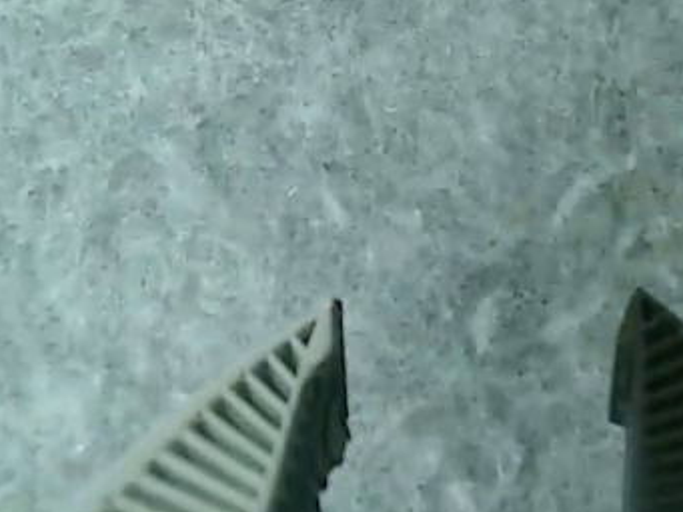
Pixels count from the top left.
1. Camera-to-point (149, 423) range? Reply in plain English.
Point (149, 423) appears at a camera distance of 7.0 in.
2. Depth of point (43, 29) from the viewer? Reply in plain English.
The depth of point (43, 29) is 7.4 in.
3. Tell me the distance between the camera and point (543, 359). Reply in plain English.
Relative to the camera, point (543, 359) sits at a depth of 6.8 in.
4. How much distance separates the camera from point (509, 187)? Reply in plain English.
The estimated depth of point (509, 187) from the camera is 6.9 in.
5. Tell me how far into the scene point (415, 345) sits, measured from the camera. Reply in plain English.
The scene depth at point (415, 345) is 6.9 in.
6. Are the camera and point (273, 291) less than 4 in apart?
No
